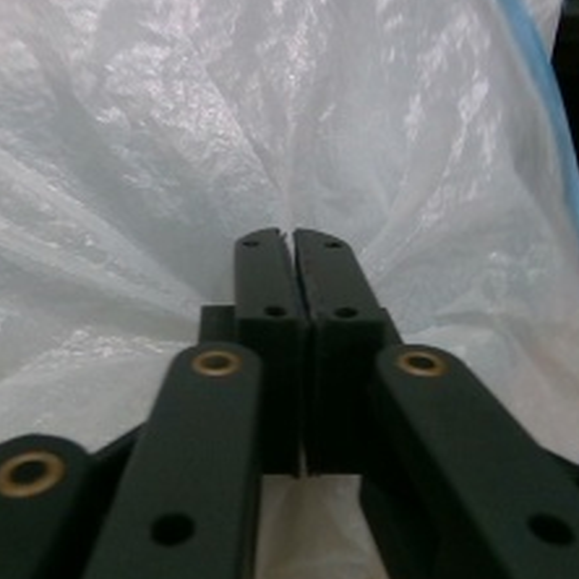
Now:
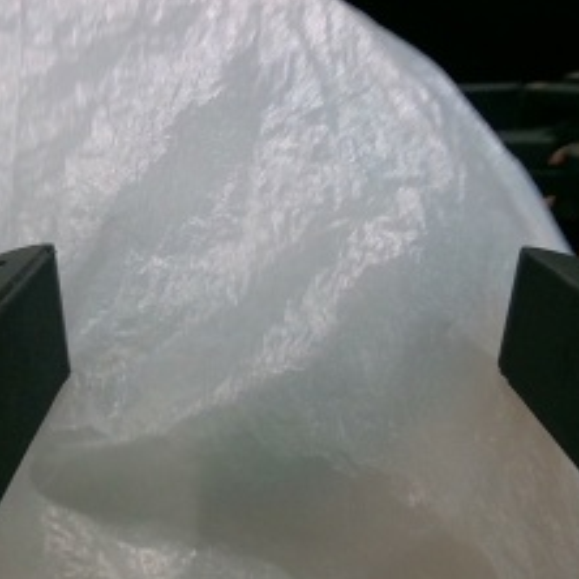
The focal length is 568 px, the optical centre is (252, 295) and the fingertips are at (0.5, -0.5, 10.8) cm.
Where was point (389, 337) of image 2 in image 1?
[502, 277]
